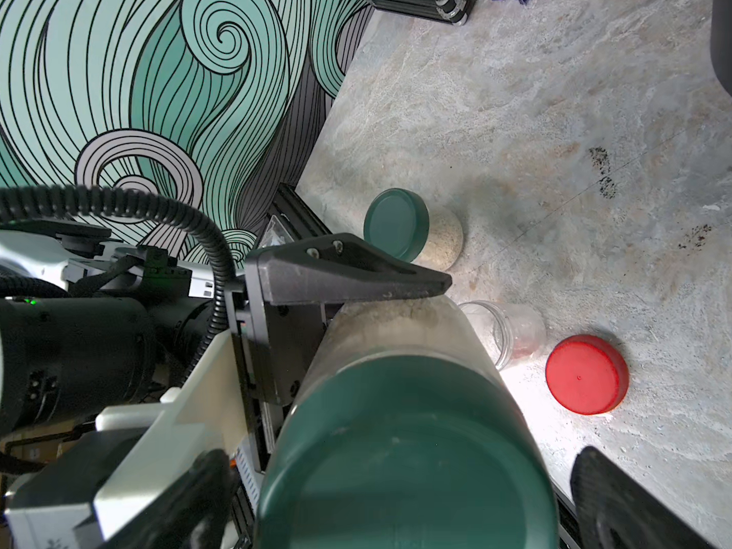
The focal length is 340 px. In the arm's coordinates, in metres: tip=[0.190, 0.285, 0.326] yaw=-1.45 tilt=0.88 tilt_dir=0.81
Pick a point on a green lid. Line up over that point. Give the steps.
Green lid: pixel (404, 499)
Going straight down, the gripper lands at: (396, 467)
Gap right in the image ≈ 0.012 m
Gap up in the image ≈ 0.001 m
Image right, in the arm's axes = (cos(yaw), sin(yaw)) = (cos(-1.45), sin(-1.45)) = (0.121, -0.993)
Image up, in the arm's axes = (-sin(yaw), cos(yaw)) = (0.993, 0.121)
Move = gap right * image right + gap up * image up = 0.012 * (0.121, -0.993) + 0.001 * (0.993, 0.121) = (0.002, -0.012) m
Target = tip + move = (0.190, 0.285) + (0.002, -0.012) = (0.192, 0.273) m
Distance to move = sqrt(0.002^2 + (-0.012)^2) = 0.012 m
Lined up to begin with (within 0.02 m)? 0.012 < 0.02, so yes
